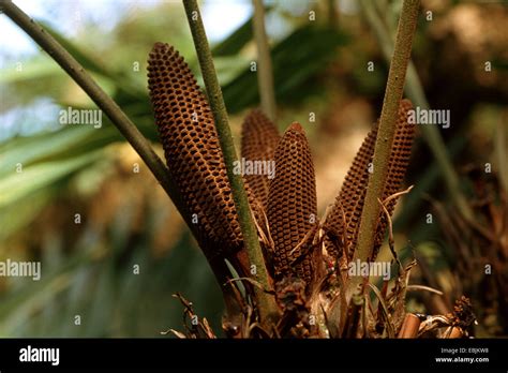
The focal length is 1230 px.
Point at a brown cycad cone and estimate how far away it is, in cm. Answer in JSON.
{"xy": [193, 152], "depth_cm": 77.0}
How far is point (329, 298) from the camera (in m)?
0.762
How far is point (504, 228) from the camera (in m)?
1.017
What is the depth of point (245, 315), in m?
0.760
